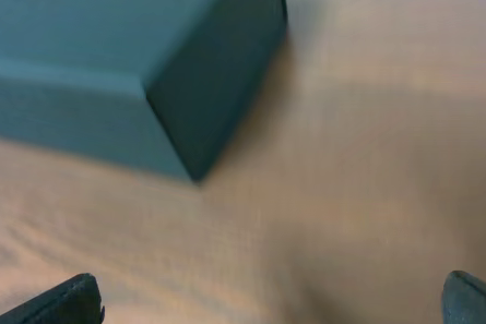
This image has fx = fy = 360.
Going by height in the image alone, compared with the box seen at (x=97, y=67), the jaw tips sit lower.
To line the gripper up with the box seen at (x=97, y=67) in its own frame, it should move 3.2 inches to the left and 1.8 inches up.
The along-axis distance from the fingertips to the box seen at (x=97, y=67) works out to 4.1 inches.
